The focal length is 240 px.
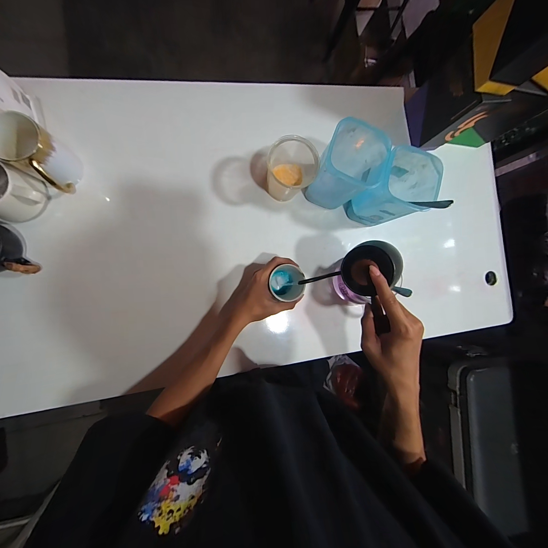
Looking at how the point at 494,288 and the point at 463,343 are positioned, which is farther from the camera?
the point at 463,343

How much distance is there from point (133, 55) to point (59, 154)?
1401mm

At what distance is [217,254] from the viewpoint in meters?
0.476

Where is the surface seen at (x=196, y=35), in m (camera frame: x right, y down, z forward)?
(-0.451, -1.397, 1.383)

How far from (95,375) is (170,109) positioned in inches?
20.21

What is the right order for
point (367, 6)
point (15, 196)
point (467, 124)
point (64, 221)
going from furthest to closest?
point (367, 6), point (467, 124), point (64, 221), point (15, 196)

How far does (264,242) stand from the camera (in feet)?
1.579

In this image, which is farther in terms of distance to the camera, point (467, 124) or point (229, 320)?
point (467, 124)

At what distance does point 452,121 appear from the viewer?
1.450 ft

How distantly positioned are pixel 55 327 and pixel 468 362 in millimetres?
984

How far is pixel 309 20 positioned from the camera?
139.3 cm

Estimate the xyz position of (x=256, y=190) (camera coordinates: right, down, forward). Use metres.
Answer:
(-0.035, -0.167, 0.475)

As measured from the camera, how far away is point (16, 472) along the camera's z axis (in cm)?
101.6

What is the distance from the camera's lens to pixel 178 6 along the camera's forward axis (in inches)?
51.38

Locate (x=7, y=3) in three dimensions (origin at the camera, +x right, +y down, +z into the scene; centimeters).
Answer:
(-121.2, -122.6, 107.4)

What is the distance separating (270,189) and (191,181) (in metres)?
0.159

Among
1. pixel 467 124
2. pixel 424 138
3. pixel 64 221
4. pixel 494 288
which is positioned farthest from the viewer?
pixel 494 288

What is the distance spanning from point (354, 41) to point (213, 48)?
2.843 feet

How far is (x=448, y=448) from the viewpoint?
70.2 cm

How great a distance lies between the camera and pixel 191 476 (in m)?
0.226

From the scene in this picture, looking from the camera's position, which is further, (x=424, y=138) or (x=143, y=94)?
(x=424, y=138)

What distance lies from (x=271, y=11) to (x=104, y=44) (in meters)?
0.970

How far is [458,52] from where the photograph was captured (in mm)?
428
